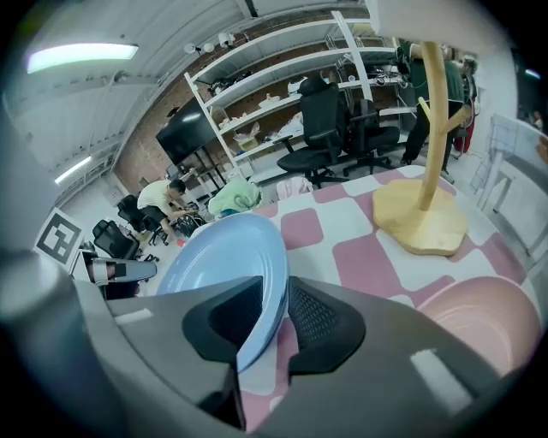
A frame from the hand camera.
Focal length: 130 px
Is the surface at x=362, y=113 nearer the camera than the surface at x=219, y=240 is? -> No
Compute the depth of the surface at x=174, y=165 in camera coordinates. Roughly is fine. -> Approximately 2032 mm
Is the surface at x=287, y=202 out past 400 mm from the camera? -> No
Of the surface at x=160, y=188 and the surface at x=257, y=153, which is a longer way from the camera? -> The surface at x=257, y=153
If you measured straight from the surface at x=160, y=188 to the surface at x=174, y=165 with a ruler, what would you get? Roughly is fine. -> Approximately 1109 mm
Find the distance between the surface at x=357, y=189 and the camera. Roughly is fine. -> Approximately 220 mm
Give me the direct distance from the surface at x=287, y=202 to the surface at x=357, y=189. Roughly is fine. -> Approximately 143 mm
